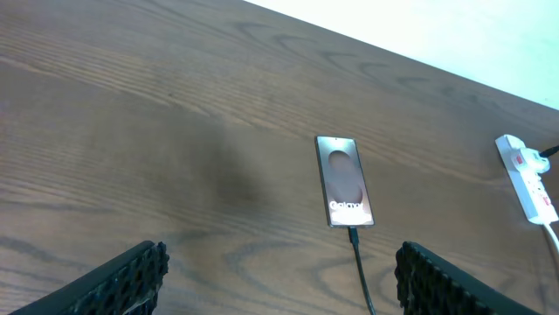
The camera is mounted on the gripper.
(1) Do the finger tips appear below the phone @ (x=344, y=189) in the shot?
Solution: Yes.
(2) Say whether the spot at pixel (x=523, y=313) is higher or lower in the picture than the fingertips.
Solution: In the picture, the spot at pixel (x=523, y=313) appears lower than the fingertips.
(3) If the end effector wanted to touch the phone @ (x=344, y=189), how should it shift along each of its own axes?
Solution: The hand-frame displacement from the fingertips to the phone @ (x=344, y=189) is 10.3 cm to the right, 18.0 cm down and 32.7 cm forward.
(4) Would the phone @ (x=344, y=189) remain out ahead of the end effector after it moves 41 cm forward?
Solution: No.
